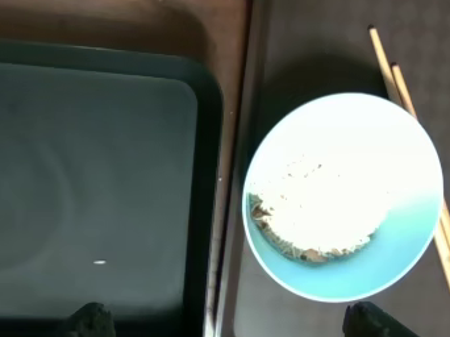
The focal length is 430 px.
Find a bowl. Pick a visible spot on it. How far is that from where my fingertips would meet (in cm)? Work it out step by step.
Where the fingertips would meet: pixel (221, 324), depth ≈ 9.5 cm
Bowl: pixel (349, 124), depth ≈ 26.0 cm
Ahead = object depth − fingertip depth = 26.0 − 9.5 = 16.5 cm
Right of the fingertips ≈ 7.6 cm
Down from the fingertips ≈ -6.3 cm
Distance = √(ahead² + right² + down²) = √(16.5² + 7.6² + (-6.3)²) = 19.2 cm
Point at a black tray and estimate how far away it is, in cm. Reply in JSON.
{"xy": [9, 158], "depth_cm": 25.2}
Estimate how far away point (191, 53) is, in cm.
26.2
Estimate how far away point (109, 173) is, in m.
0.262
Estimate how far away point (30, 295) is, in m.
0.267
